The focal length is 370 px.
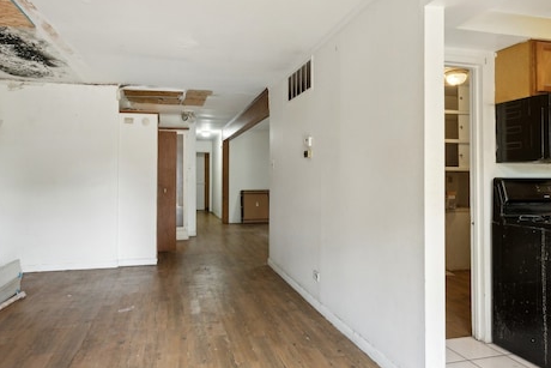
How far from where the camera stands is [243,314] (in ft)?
11.1

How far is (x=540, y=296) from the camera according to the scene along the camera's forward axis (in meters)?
2.50

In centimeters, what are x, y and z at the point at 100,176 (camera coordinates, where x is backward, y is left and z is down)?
(-492, 239, -10)

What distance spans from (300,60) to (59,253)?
394 cm

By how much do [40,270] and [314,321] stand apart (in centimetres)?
368

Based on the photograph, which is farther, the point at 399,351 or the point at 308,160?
the point at 308,160

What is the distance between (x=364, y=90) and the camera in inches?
103

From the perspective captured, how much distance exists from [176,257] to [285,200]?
2.25 m

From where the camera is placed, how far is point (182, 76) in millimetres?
4429

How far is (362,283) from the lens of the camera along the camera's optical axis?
272cm

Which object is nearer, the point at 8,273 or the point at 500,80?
the point at 500,80

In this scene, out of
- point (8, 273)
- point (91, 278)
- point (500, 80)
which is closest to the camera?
point (500, 80)

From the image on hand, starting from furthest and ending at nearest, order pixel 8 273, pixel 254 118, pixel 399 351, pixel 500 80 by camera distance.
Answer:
pixel 254 118, pixel 8 273, pixel 500 80, pixel 399 351

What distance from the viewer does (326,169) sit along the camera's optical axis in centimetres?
328

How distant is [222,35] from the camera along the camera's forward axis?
10.3ft

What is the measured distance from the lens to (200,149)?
1184 centimetres

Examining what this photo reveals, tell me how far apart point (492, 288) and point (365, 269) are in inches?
41.5

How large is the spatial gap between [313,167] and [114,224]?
3024 mm

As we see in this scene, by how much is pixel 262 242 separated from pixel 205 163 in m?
5.72

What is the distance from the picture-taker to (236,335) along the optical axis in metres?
2.96

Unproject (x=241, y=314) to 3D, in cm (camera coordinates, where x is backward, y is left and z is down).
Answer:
(-340, 32, 118)

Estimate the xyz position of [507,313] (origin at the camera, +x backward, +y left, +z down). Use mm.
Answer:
(-2777, -1676, 931)

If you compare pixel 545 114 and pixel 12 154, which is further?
pixel 12 154
